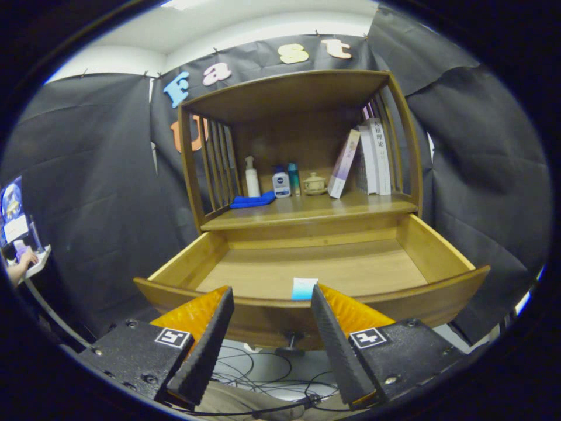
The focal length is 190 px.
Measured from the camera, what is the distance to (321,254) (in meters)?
0.445

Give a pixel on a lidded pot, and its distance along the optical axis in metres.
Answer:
[314,183], 0.634 metres

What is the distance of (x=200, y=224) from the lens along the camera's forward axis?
1.455 ft

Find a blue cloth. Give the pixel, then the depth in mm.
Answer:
(252,201), 618 mm

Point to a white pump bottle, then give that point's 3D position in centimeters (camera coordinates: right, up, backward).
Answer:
(251, 176), at (-10.8, 14.5, -69.4)

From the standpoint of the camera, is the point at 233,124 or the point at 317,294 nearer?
the point at 317,294

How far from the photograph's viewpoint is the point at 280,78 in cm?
34.5

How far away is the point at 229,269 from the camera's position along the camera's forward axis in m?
0.421

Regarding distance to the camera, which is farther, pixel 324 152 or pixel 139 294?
pixel 139 294

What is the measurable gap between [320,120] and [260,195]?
0.420m

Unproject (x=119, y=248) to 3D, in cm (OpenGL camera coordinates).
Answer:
(-92.8, -25.0, -75.6)

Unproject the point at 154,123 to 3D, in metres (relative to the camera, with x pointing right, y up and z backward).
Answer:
(-0.888, 0.715, -0.963)

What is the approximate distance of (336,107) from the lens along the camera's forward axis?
57.6cm

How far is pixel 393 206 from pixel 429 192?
75.6 cm

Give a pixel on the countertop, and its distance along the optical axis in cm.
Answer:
(364,206), 41.8 cm

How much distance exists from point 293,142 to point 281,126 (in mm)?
91

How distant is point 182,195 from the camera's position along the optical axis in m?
1.137

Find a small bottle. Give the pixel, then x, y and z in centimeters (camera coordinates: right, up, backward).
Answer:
(281,182), at (0.3, 11.7, -68.5)

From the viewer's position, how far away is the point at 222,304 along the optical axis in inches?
4.25

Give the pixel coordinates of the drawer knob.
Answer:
[292, 337]

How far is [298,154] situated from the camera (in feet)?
2.269

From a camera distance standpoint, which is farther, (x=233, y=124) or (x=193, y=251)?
(x=233, y=124)

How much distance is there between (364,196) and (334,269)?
27.8cm
